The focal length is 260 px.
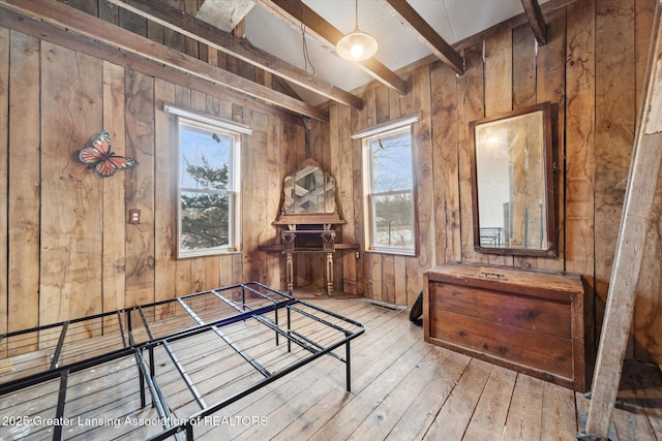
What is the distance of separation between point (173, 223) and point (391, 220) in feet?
8.07

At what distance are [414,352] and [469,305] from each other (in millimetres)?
558

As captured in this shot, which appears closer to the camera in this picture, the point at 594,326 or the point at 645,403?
the point at 645,403

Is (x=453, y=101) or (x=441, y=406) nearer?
(x=441, y=406)

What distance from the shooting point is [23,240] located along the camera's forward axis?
76.6 inches

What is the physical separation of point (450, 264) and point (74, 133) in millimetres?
3479

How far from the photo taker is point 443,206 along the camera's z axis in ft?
8.74

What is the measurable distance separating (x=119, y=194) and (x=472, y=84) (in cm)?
346

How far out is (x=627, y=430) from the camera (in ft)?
4.16

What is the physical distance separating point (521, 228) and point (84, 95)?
3.89 metres

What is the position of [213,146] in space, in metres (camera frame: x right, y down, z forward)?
(-1.40, -0.89, 3.05)

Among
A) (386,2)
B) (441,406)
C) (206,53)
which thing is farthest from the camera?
(206,53)

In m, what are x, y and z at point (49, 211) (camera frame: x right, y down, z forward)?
(-2.24, -0.07, 2.04)

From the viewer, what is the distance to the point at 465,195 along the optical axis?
2.50m

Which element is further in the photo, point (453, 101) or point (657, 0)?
point (453, 101)

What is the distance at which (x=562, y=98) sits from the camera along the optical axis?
2025 millimetres

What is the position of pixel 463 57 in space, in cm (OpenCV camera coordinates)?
(129, -159, 250)

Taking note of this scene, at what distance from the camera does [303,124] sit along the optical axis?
3.91 m

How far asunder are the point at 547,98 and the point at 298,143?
2.86 metres

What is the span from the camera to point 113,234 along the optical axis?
7.65 ft

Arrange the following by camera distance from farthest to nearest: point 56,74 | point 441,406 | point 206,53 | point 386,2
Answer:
point 206,53, point 56,74, point 386,2, point 441,406

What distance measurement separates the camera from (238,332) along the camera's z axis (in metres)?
2.38

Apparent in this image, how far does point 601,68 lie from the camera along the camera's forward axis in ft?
6.18
